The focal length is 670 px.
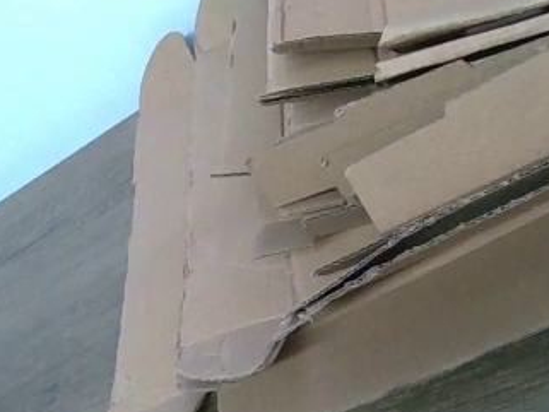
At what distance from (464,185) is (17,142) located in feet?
1.497

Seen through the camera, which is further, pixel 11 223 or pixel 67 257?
pixel 11 223

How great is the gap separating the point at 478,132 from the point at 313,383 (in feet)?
0.357

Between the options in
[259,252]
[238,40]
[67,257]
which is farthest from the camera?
[67,257]

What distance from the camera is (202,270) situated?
1.085ft

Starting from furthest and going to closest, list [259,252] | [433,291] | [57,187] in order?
[57,187], [259,252], [433,291]

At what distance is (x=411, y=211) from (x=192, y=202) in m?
0.170

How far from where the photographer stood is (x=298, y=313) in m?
0.229

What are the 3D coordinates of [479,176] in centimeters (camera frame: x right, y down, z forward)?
(6.9, -1.0, 22.4)

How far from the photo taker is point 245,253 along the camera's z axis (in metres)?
0.323

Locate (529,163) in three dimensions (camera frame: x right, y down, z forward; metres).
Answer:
(0.085, -0.014, 0.221)

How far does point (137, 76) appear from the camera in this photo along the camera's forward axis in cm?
54.6

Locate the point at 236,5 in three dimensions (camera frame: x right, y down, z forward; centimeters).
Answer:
(-2.2, -11.7, 39.9)

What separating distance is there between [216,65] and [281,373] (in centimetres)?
25.5

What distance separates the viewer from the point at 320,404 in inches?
9.35

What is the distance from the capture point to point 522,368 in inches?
8.60

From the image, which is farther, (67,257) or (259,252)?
(67,257)

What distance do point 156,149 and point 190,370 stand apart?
0.736 feet

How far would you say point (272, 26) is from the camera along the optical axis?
312mm

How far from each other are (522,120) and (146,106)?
33.7 cm

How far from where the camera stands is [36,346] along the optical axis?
407 mm

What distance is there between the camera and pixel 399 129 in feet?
0.779

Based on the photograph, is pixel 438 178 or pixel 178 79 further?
pixel 178 79
